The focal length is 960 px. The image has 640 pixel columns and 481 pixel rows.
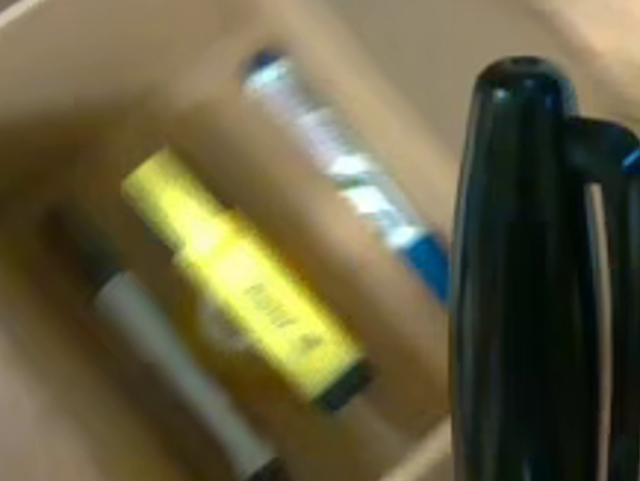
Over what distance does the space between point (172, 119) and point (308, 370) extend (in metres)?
0.125

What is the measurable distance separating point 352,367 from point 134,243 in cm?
10.5

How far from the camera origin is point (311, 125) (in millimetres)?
409

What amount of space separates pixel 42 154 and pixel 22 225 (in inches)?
1.20

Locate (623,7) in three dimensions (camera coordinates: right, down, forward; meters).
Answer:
(0.127, -0.098, 0.385)

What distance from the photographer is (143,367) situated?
0.397 metres

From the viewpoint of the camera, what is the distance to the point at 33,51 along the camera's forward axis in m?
0.352

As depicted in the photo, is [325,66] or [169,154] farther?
[169,154]

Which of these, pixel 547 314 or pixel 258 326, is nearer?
pixel 547 314

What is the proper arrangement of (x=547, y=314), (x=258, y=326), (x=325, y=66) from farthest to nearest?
1. (x=258, y=326)
2. (x=325, y=66)
3. (x=547, y=314)

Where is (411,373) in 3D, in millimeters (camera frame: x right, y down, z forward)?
(38, 53, 388)

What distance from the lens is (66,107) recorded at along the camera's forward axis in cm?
39.0

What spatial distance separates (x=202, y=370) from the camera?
394 millimetres

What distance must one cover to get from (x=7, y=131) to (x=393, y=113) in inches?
5.56

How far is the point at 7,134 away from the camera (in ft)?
1.251

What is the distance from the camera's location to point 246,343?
0.391 m

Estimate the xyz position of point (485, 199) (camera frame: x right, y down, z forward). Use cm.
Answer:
(1.4, -0.3, 7.7)

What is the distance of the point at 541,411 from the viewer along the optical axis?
0.255 ft

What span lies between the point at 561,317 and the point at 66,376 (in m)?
0.322

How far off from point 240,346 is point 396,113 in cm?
11.4

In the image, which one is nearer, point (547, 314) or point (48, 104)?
point (547, 314)

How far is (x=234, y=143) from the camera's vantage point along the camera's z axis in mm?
415

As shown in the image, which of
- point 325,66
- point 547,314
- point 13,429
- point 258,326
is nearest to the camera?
point 547,314
